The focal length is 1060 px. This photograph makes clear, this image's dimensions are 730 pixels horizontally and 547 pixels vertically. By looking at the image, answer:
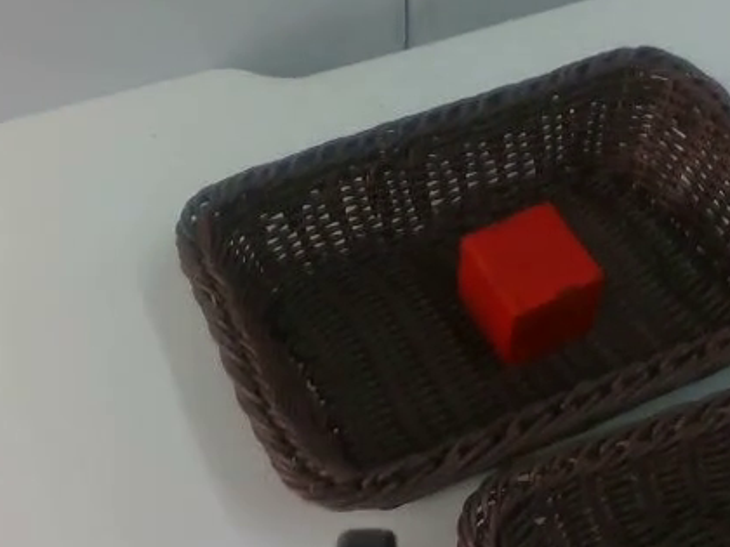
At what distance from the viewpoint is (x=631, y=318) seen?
53.6cm

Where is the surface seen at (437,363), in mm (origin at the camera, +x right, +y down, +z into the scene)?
(35, 44, 521)

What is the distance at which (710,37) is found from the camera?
69.1cm

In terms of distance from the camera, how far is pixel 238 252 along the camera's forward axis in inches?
20.85

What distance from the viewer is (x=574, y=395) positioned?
17.51 inches

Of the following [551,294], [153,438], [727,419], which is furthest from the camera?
[153,438]

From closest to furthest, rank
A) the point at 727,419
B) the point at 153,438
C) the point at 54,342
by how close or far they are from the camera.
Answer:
the point at 727,419 → the point at 153,438 → the point at 54,342

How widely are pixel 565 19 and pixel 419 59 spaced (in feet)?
0.341

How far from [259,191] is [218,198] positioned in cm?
2.1

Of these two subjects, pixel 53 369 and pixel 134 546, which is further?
pixel 53 369

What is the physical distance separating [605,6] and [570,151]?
6.81 inches

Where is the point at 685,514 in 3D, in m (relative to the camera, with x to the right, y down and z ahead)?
(0.142, 0.107, 0.465)

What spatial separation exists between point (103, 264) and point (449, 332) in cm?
19.6

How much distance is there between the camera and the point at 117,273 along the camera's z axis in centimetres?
58.3

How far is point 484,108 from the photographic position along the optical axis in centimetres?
55.6

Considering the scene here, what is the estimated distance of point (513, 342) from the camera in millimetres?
495

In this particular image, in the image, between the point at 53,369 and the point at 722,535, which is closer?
the point at 722,535

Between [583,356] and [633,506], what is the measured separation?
0.090 metres

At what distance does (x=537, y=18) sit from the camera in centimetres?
70.8

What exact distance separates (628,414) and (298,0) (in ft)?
1.111

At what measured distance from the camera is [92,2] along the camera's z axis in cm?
62.0

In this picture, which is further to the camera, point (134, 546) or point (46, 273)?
point (46, 273)

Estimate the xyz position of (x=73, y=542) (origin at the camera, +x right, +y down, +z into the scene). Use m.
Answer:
(-0.131, 0.122, 0.486)
